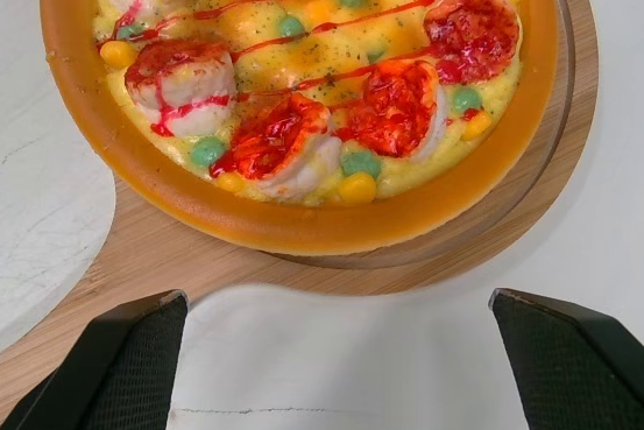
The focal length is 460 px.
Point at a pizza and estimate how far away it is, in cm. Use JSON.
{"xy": [310, 92], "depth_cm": 14.2}
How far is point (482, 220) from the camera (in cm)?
16.3
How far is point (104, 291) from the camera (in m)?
0.150
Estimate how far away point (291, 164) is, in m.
0.128
